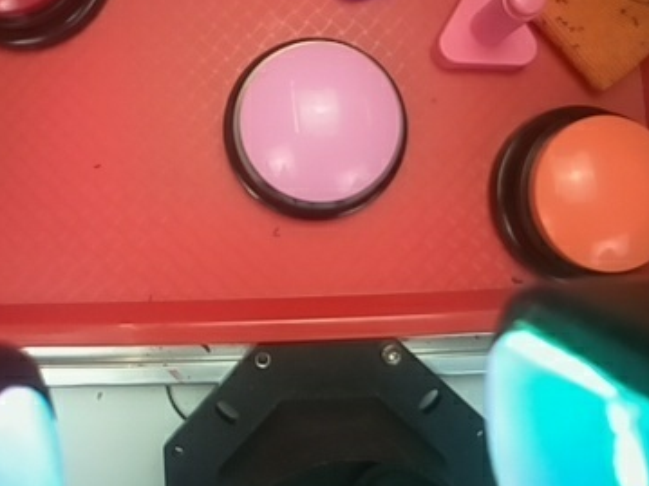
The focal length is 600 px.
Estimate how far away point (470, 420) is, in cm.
26.3
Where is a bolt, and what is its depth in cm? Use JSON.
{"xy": [499, 24], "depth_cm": 26.2}
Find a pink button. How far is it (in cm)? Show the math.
Location: (313, 125)
Edge pixels: (316, 38), (316, 217)
Span in pixels = 217 - 38 = 179 px
Physical span ≈ 8.2 cm
Depth = focal length × physical span / span in pixels = 600 × 8.2 / 179 = 27.5 cm
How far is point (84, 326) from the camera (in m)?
0.277
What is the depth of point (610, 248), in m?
0.260
